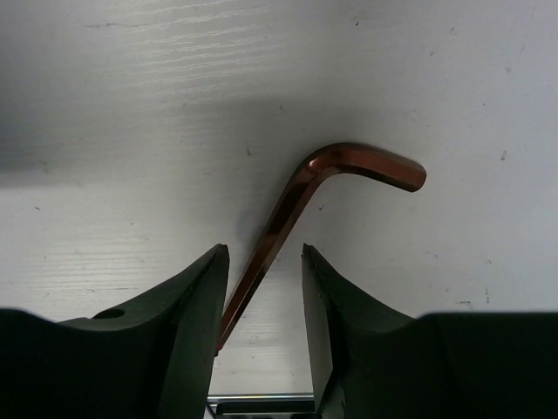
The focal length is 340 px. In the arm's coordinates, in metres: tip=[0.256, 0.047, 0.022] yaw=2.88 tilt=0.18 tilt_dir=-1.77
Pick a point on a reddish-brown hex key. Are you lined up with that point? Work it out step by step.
Reddish-brown hex key: pixel (370, 161)
Spot straight below the gripper: (265, 236)
Error right in the picture ≈ 0.041 m
Error up in the picture ≈ 0.041 m
Picture right, in the arm's axes = (cos(yaw), sin(yaw)) = (cos(2.88), sin(2.88)) = (-0.966, 0.259)
Picture up, in the arm's axes = (-sin(yaw), cos(yaw)) = (-0.259, -0.966)
Move = error right × picture right + error up × picture up = 0.041 × (-0.966, 0.259) + 0.041 × (-0.259, -0.966) = (-0.050, -0.029) m
New position = tip + move = (0.256, 0.047) + (-0.050, -0.029) = (0.206, 0.018) m
Distance to move = √((-0.050)² + (-0.029)²) = 0.058 m
Lined up (within 0.02 m)? 0.058 ≥ 0.02, so no
